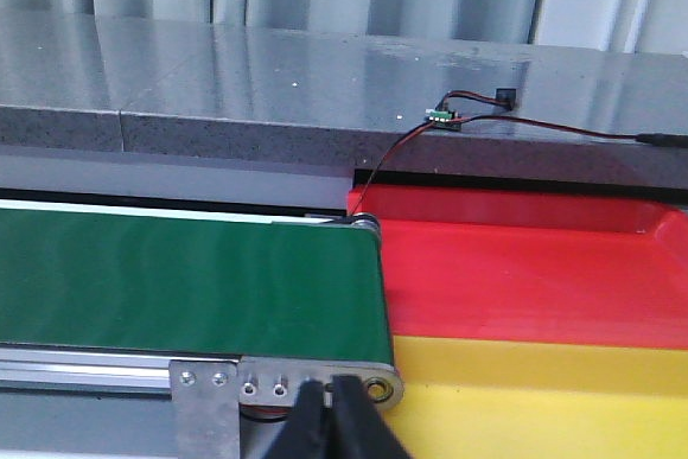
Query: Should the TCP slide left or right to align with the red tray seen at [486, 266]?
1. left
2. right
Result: 2
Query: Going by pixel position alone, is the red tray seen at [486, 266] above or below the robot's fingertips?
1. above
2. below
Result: 1
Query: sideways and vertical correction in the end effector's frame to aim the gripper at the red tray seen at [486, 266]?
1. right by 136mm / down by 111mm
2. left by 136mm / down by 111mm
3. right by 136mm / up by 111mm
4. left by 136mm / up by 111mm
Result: 1
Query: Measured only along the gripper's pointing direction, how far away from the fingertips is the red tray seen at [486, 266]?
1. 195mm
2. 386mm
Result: 2
